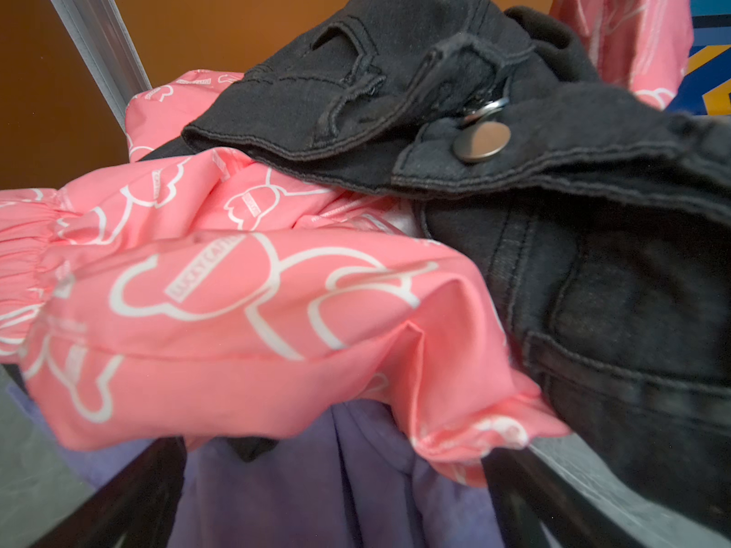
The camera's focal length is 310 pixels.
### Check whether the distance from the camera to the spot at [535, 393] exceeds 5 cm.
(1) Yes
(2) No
1

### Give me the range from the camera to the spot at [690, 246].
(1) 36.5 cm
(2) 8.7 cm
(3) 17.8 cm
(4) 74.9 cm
2

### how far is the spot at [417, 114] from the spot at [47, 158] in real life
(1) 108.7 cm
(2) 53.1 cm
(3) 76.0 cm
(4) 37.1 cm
4

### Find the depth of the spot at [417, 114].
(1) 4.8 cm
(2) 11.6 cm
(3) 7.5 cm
2

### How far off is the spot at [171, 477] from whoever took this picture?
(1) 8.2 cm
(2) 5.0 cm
1

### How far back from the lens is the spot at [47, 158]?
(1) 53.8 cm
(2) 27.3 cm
2

